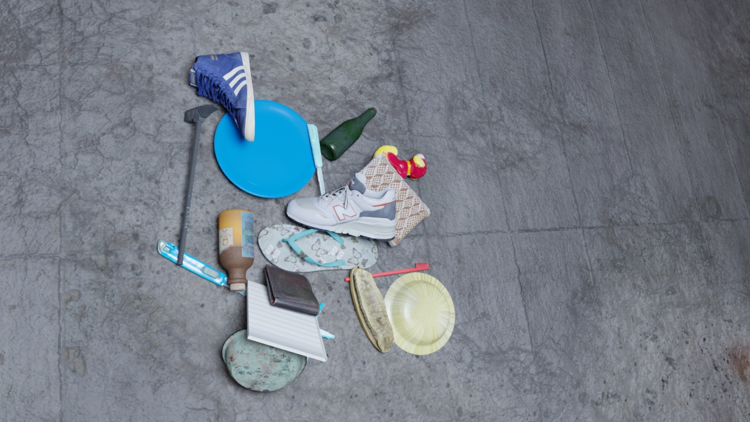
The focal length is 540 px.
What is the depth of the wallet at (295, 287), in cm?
106.1
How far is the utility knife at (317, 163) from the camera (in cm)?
118.1
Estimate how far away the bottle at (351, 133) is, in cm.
124.3
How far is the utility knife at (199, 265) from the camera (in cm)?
105.6
